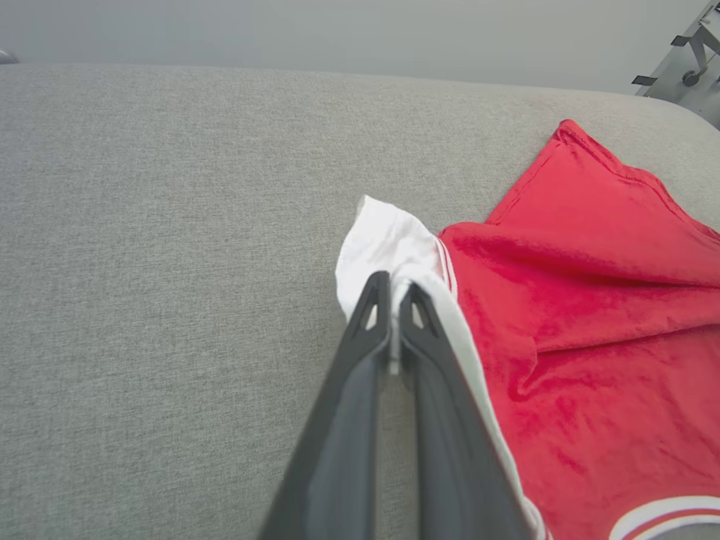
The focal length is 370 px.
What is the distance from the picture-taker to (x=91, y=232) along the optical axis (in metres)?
0.224

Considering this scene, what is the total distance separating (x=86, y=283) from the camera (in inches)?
8.15

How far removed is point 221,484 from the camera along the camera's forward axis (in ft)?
0.569

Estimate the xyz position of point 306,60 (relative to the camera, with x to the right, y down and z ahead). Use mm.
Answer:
(-86, -336, 575)

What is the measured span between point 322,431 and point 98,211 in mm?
240

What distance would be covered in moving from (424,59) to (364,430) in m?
0.679

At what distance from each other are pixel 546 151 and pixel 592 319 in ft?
0.587

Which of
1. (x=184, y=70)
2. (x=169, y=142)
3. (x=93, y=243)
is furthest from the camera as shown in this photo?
(x=184, y=70)

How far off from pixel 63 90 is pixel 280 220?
0.732 feet

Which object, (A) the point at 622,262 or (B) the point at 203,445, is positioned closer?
(B) the point at 203,445

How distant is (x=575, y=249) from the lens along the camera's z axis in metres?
0.244

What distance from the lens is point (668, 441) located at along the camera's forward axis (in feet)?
0.699

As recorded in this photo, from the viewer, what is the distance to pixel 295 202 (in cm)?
26.0

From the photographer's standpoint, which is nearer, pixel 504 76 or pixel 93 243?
pixel 93 243

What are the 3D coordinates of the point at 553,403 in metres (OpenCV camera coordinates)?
(0.116, 0.080, 0.213)

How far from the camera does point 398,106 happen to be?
35.5 cm

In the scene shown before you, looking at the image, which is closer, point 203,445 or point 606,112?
point 203,445

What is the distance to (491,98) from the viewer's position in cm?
40.9

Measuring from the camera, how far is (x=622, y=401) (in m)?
0.220

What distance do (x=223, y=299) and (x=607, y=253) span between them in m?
0.256

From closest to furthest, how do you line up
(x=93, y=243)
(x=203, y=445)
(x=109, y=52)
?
(x=203, y=445) → (x=93, y=243) → (x=109, y=52)

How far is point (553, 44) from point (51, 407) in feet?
2.684

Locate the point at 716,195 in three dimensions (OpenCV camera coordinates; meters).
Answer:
(0.404, -0.084, 0.377)
